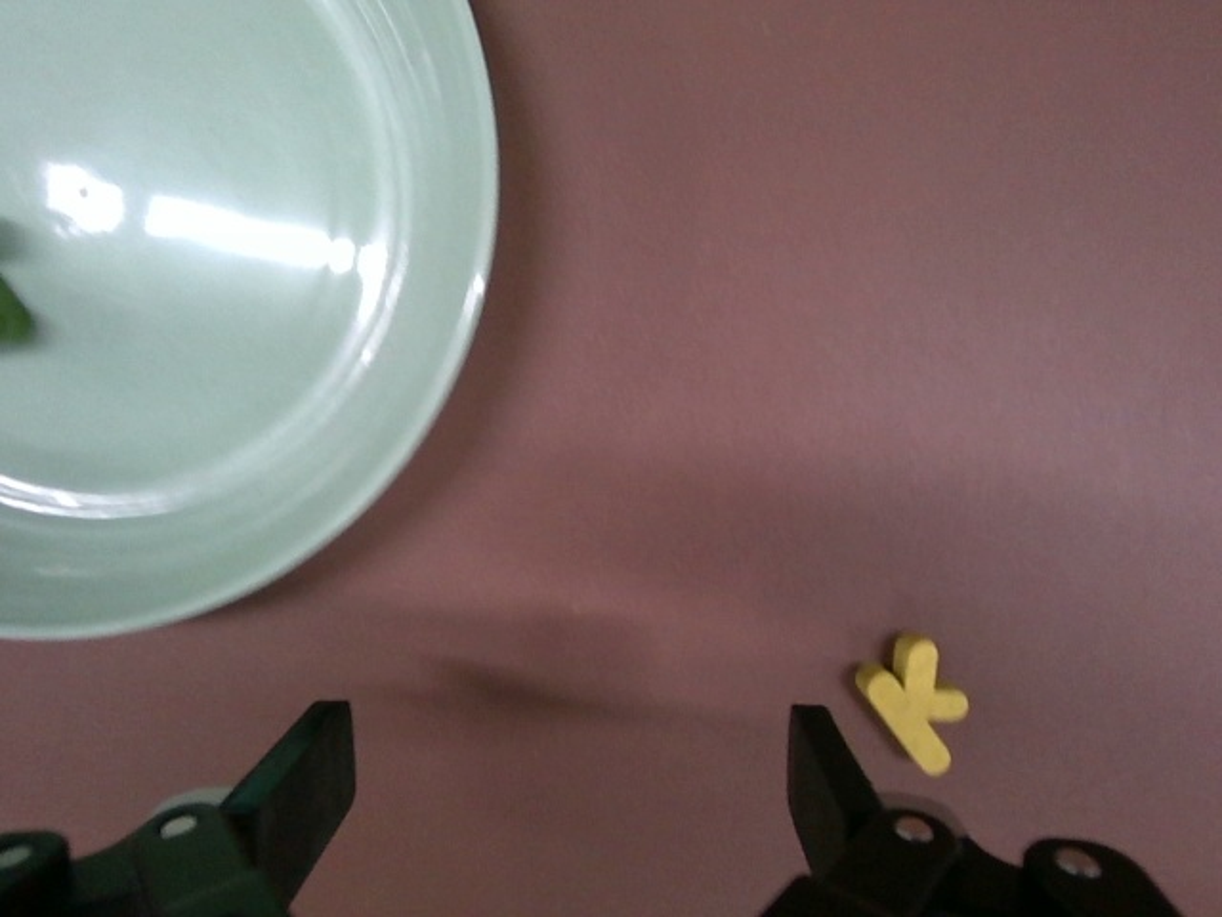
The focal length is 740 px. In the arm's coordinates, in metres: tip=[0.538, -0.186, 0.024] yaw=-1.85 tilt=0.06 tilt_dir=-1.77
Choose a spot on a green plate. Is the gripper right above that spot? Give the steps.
Green plate: pixel (249, 186)
Spot straight below the gripper: (570, 691)
Offset right in the image ≈ -0.072 m
Offset up in the image ≈ 0.128 m
Image right, in the arm's axes = (cos(yaw), sin(yaw)) = (cos(-1.85), sin(-1.85)) = (-0.276, -0.961)
Image up, in the arm's axes = (-sin(yaw), cos(yaw)) = (0.961, -0.276)
Move = offset right · image right + offset up · image up = -0.072 · (-0.276, -0.961) + 0.128 · (0.961, -0.276) = (0.143, 0.034) m
Target = tip + move = (0.538, -0.186) + (0.143, 0.034) = (0.681, -0.152) m
Length of the move = √(0.143² + 0.034²) = 0.147 m
Lined up (within 0.02 m)? 0.147 ≥ 0.02, so no
